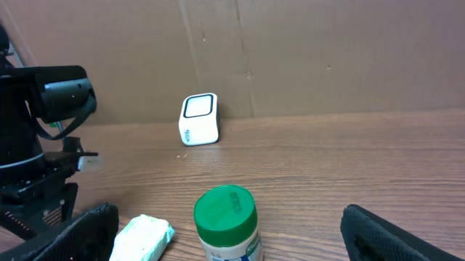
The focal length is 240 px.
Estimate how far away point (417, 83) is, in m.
0.499
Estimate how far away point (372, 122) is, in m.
0.506
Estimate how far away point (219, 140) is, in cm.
56.4
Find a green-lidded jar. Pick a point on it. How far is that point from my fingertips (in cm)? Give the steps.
Where the fingertips would meet: pixel (230, 215), depth: about 9.5 cm
Green-lidded jar: pixel (225, 209), depth: about 24.1 cm
Forward = object depth - fingertip depth = 24.1 - 9.5 = 14.6 cm
Right of the fingertips: about -0.5 cm
Down from the fingertips: about 4.8 cm
Distance = sqrt(forward^2 + right^2 + down^2) = sqrt(14.6^2 + (-0.5)^2 + 4.8^2) = 15.4 cm
